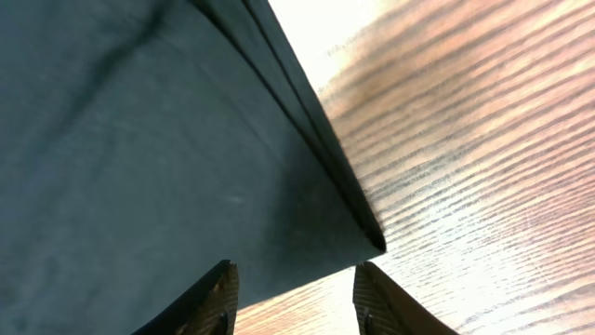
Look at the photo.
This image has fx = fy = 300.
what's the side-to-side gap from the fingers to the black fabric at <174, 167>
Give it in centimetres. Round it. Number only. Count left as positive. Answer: +7
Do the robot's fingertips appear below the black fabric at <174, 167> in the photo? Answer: yes
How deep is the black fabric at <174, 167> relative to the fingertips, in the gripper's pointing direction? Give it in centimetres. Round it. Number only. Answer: 8
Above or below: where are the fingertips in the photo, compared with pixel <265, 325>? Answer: above
